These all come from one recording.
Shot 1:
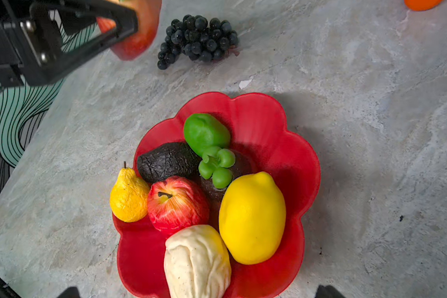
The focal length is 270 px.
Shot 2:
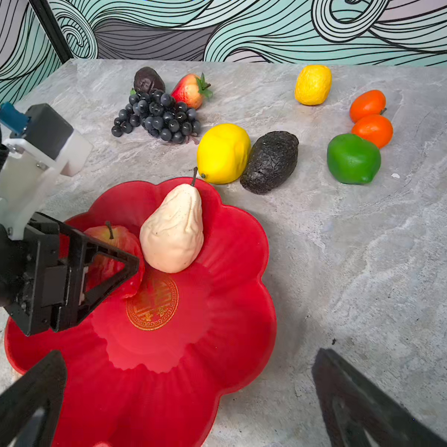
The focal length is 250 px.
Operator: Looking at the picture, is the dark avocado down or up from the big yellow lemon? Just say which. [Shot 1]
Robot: Up
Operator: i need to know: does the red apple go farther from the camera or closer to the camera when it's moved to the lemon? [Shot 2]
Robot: Farther
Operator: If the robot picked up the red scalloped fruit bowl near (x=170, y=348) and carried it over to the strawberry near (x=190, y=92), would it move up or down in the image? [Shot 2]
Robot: Up
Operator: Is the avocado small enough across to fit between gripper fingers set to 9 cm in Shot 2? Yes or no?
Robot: Yes
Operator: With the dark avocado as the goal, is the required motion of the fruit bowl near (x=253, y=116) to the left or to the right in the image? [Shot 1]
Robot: Left
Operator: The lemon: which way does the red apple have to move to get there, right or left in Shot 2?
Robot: Right
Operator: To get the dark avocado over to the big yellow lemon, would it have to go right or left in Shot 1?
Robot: Right
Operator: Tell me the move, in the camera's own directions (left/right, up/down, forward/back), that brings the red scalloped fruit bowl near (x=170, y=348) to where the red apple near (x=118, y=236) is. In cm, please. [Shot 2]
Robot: Left by 5.4 cm, up by 10.0 cm, forward by 1.5 cm
